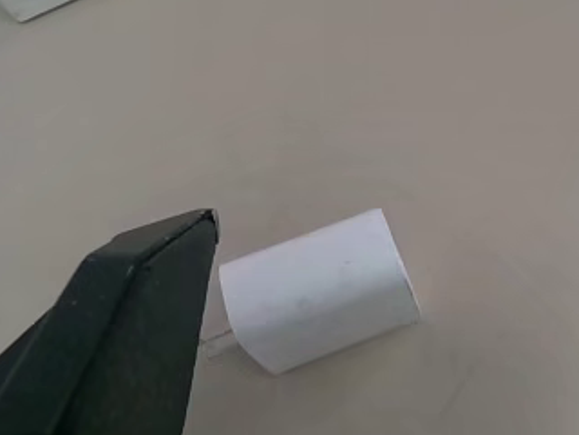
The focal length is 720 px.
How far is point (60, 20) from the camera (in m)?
0.308
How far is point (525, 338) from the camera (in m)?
0.195
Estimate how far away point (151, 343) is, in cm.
7.6
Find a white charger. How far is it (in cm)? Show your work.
Position in the image: (319, 290)
Edge pixels: (231, 326), (400, 262)
Size in pixels = sqrt((400 - 231)^2 + (326 - 262)^2) = 181 px
True size ≈ 4.6 cm
Depth = focal length * true size / size in pixels = 720 * 4.6 / 181 = 18.3 cm
